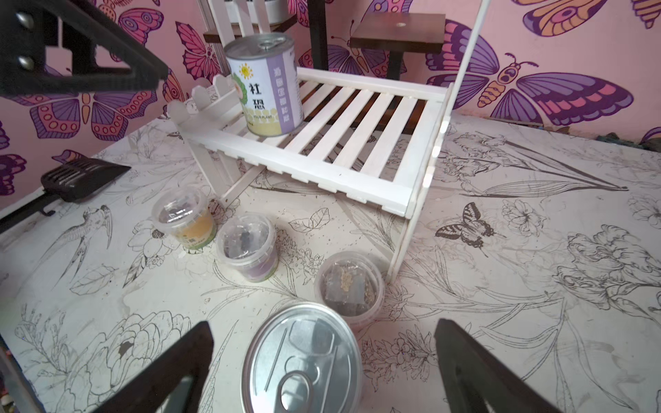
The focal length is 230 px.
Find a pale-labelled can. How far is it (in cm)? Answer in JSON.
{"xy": [260, 55], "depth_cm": 22.4}
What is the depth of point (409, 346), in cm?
25.1
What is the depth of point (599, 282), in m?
0.277
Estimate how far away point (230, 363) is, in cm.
25.4
